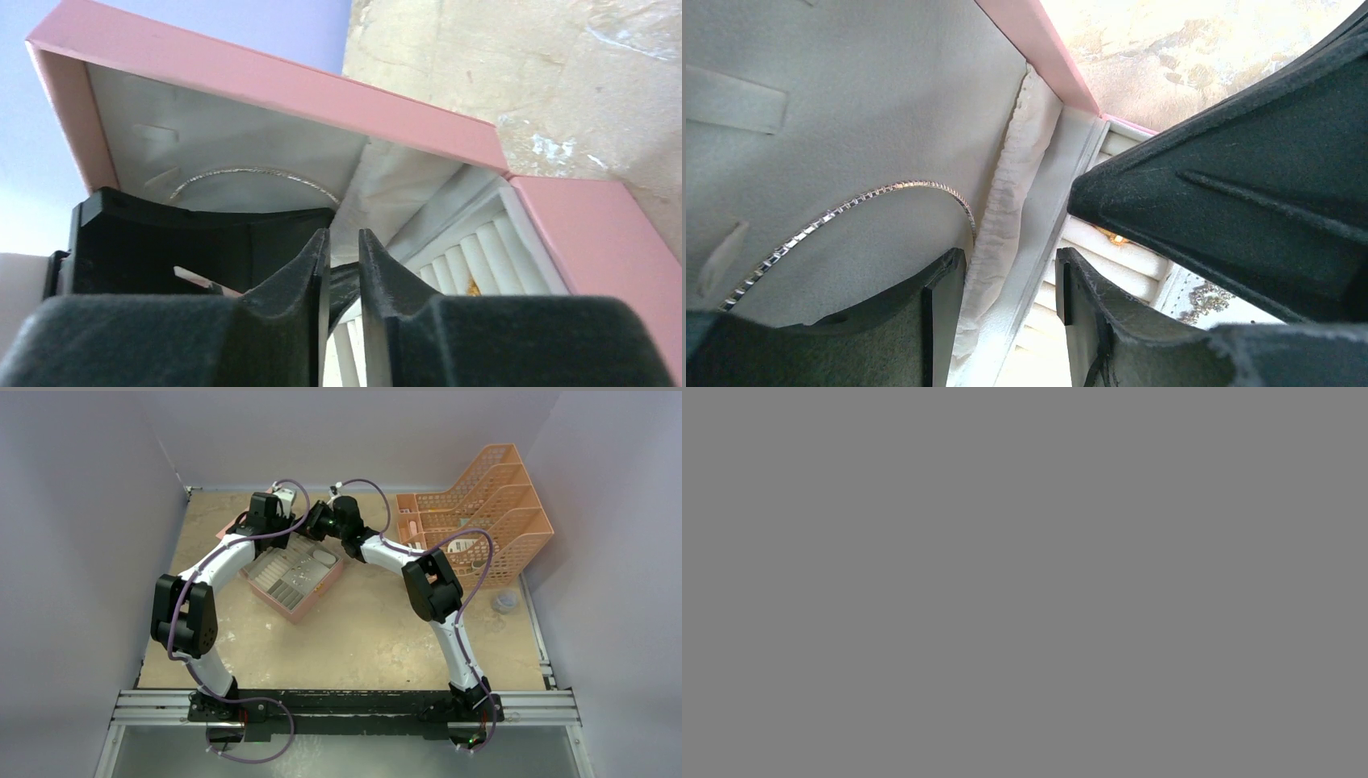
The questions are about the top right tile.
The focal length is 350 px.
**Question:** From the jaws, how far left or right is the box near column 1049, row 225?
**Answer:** Right by 0.017 m

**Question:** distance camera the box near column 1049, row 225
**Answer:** Roughly 0.185 m

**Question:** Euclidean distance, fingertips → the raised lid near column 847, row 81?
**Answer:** Roughly 0.094 m

